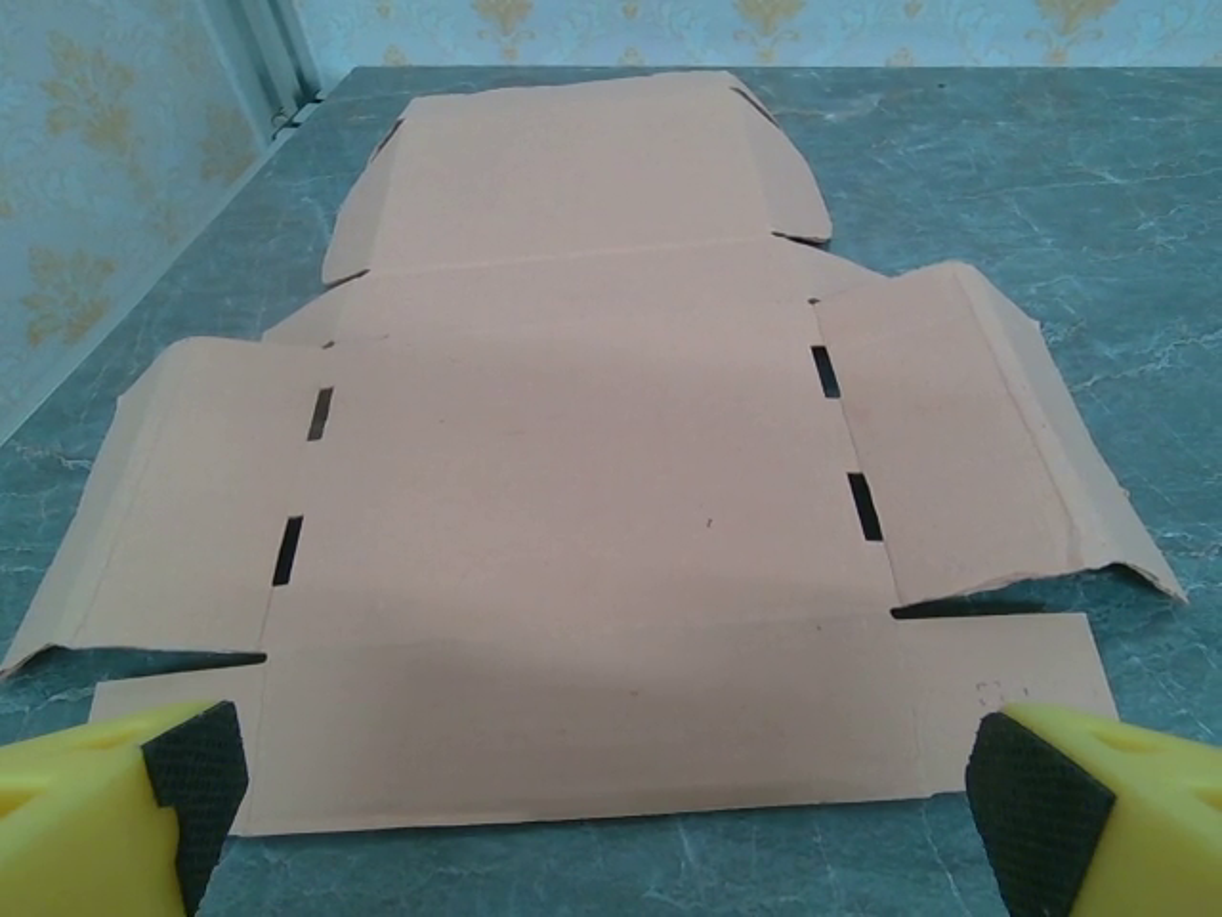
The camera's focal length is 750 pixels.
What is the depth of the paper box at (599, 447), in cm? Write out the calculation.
True size ≈ 27.1 cm
Opposite edges: (88, 479), (1079, 417)
Size in pixels = √((1079 - 88)² + (479 - 417)²) = 993 px
Depth = focal length × true size / size in pixels = 750 × 27.1 / 993 = 20.5 cm
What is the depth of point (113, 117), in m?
0.36
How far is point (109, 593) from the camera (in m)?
0.18
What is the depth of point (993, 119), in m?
0.33
